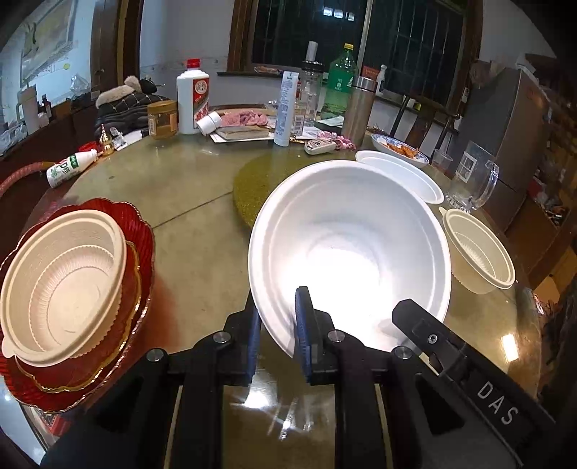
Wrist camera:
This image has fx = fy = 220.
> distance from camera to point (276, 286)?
11.9 cm
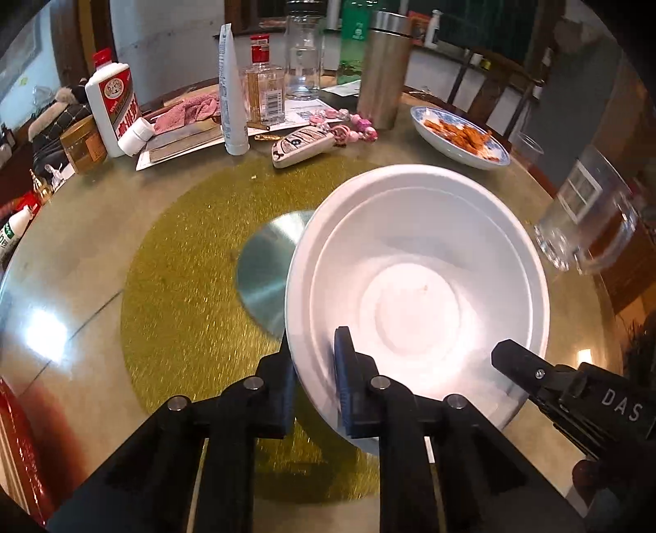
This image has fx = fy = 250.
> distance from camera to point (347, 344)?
10.1 cm
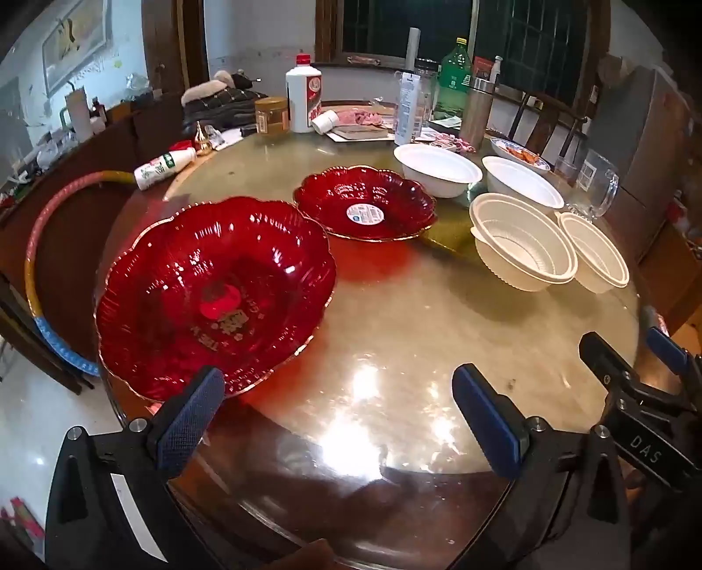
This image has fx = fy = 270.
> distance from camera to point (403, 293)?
28.3 cm
